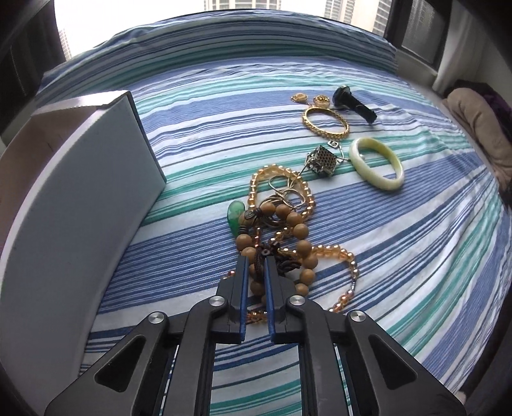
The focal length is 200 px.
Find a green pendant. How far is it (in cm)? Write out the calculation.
Location: (236, 216)
Edge pixels: (230, 229), (238, 200)
Size in pixels = √((238 - 230)² + (229 - 200)²) = 30 px
Physical size ≈ 2.5 cm
Distance from the camera = focal length · physical size / size in pixels = 200 · 2.5 / 30 = 16.7 cm
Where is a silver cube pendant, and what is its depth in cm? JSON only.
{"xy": [322, 158], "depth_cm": 18.1}
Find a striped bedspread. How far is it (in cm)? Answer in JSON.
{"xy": [416, 256], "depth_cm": 14.4}
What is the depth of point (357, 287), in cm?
13.4
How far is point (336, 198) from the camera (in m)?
0.17
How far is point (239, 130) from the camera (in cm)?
21.8
